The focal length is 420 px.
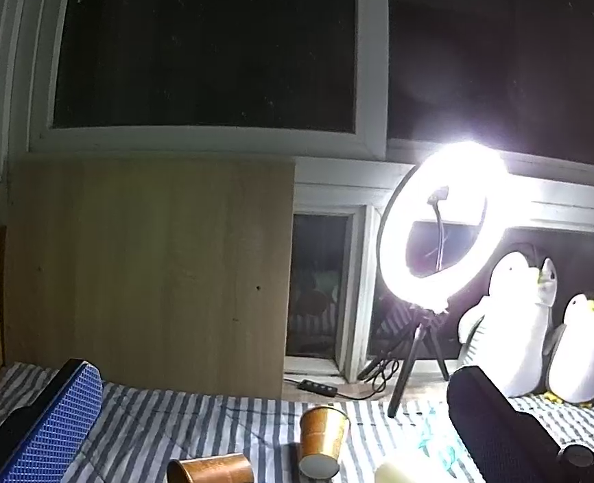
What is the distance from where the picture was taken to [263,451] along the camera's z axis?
545mm

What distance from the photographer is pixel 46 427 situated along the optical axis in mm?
77

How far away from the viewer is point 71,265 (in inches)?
27.12

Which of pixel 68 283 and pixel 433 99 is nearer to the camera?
pixel 68 283

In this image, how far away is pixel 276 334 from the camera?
688 mm

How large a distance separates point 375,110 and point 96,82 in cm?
53.8

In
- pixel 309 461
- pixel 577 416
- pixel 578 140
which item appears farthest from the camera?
pixel 578 140

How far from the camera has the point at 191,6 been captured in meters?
0.697

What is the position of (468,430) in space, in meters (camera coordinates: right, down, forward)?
(0.045, 0.049, 0.096)

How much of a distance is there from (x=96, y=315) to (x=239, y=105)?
45.7 cm

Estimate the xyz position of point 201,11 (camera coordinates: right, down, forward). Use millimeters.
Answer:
(-176, -436, 699)

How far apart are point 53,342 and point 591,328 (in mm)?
1005

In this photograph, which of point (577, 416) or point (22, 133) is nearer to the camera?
point (577, 416)

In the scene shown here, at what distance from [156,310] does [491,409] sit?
66.8 centimetres

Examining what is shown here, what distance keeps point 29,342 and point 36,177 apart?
0.321 m

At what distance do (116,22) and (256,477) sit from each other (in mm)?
833

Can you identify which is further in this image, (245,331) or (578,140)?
(578,140)

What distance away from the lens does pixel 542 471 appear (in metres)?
0.065

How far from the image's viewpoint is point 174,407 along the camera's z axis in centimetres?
62.8

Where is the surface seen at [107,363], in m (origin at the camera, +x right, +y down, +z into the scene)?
(-0.338, 0.220, 0.681)

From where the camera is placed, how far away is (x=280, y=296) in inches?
27.20

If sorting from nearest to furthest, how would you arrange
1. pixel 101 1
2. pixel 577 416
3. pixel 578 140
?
pixel 577 416, pixel 101 1, pixel 578 140

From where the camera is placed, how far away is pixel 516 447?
7.5 cm
